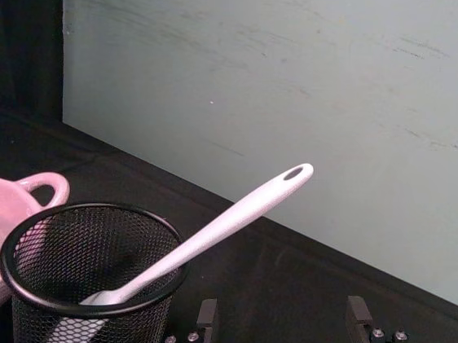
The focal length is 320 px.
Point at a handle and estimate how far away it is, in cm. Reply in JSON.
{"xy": [278, 189], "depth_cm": 16.8}
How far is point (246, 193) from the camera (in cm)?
79.4
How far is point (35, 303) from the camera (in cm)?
15.2
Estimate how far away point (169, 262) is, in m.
0.18
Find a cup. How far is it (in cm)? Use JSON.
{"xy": [19, 205], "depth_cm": 24.9}
